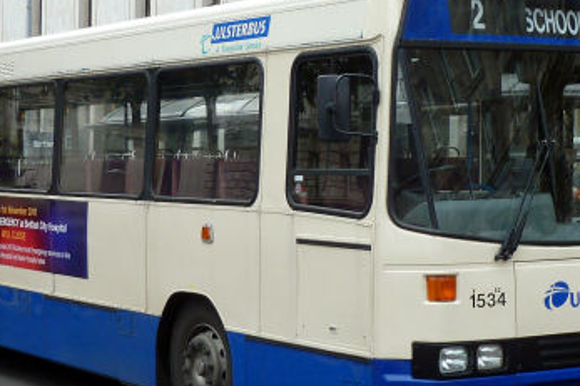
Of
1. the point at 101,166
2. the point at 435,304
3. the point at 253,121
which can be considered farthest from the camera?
the point at 101,166

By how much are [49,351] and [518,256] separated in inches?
190

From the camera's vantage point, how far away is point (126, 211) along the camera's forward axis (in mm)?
9552

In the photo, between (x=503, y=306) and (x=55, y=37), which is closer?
(x=503, y=306)

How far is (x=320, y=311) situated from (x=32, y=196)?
4.16 metres

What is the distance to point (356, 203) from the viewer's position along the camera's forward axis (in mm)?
7266

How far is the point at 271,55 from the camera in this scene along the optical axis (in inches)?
320

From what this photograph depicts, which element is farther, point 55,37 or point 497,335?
point 55,37

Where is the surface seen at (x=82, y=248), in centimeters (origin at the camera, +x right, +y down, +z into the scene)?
(-160, 43, 1013)

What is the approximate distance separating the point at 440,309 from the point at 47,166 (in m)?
4.75

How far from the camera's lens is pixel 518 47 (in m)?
7.46

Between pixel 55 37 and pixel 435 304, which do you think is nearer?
pixel 435 304

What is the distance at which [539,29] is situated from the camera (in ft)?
24.8

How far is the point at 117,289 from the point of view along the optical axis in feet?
31.7

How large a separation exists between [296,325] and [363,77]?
155cm

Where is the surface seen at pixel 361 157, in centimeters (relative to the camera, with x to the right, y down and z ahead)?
(40, -20, 725)

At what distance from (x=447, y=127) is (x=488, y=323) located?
109 centimetres

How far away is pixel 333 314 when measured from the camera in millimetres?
7423

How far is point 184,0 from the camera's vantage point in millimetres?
36026

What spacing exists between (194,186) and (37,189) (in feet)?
8.18

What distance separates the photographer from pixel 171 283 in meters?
9.00

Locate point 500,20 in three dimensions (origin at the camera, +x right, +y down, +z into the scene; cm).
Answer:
(121, -99, 744)

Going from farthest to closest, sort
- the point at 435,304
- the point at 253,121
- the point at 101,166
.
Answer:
the point at 101,166 > the point at 253,121 > the point at 435,304
